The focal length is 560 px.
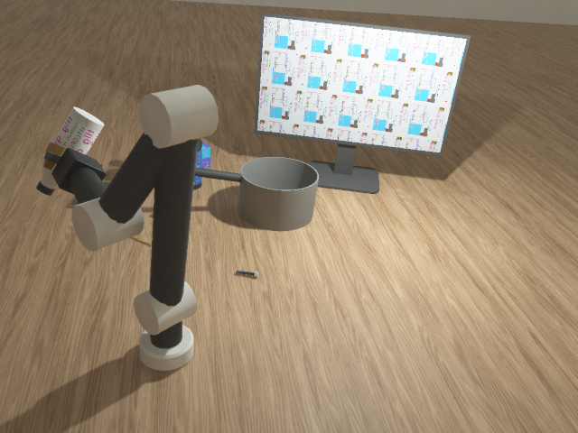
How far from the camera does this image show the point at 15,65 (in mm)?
2419

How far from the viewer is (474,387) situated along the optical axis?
99.3 cm

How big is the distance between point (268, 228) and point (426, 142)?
0.553 m

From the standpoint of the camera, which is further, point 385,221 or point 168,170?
point 385,221

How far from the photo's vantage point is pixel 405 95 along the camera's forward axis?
61.41 inches

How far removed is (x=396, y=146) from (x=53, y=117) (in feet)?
3.828

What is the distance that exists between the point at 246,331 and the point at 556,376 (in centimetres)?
57.9

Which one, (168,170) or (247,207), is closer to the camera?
(168,170)

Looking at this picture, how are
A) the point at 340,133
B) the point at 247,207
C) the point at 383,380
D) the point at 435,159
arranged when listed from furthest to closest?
1. the point at 435,159
2. the point at 340,133
3. the point at 247,207
4. the point at 383,380

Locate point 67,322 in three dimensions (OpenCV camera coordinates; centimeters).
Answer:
(-41.2, 19.7, 104.8)

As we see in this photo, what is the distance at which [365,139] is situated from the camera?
1.635 metres

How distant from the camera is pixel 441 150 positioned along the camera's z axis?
5.331ft

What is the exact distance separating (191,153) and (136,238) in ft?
1.958

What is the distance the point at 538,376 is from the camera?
1.031 m

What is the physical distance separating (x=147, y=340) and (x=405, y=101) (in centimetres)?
98.2

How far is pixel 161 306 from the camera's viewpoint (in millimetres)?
907

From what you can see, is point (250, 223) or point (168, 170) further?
point (250, 223)

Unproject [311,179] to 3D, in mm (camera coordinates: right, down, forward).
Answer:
(58, -97, 1488)

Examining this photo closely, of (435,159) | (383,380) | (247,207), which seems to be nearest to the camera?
(383,380)

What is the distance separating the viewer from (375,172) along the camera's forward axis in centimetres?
173.8

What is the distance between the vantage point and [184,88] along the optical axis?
74.6cm

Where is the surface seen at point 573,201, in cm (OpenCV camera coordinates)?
(86.1, -4.5, 170.3)

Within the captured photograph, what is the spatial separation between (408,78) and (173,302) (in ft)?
3.142
